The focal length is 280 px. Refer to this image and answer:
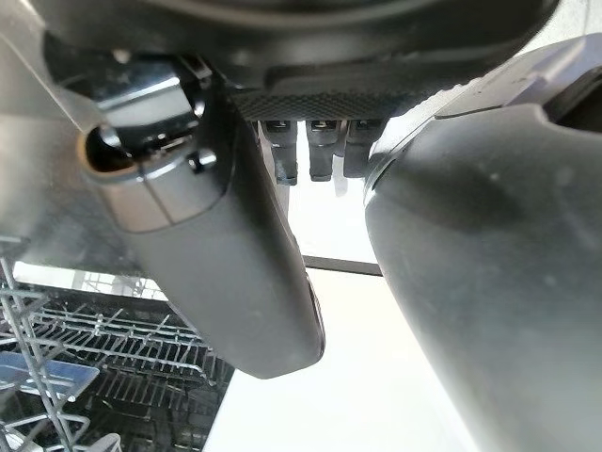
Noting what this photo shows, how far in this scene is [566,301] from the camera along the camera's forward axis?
0.178 ft

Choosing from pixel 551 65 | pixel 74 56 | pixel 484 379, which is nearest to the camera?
pixel 74 56

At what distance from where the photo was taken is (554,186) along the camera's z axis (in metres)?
0.06

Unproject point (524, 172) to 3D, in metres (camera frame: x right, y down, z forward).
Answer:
(0.053, -0.015, 0.068)

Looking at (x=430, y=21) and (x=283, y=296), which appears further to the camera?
(x=283, y=296)

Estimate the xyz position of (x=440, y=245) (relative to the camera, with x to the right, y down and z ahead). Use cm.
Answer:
(4.0, 0.3, 8.1)

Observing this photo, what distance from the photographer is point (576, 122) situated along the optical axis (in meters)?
0.08

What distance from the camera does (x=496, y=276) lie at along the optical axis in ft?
0.22

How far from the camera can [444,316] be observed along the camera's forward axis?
0.08 meters

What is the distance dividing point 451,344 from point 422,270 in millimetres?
21

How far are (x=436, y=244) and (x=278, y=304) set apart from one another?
1.92 inches

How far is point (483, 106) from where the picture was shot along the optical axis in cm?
10.0

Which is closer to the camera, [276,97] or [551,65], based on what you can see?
[276,97]

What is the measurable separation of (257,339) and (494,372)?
5.7 cm

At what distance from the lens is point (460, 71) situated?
52 millimetres

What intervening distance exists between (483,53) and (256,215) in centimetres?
4.7

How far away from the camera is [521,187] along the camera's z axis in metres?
0.07

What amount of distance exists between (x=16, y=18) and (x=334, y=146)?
9.17 inches

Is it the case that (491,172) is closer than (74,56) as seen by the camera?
No

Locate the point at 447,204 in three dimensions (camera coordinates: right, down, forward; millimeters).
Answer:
(43, -9, 82)

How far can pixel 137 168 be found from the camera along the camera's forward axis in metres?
0.04

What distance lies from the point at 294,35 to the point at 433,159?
70 millimetres

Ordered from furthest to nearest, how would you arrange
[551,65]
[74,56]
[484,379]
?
[551,65]
[484,379]
[74,56]
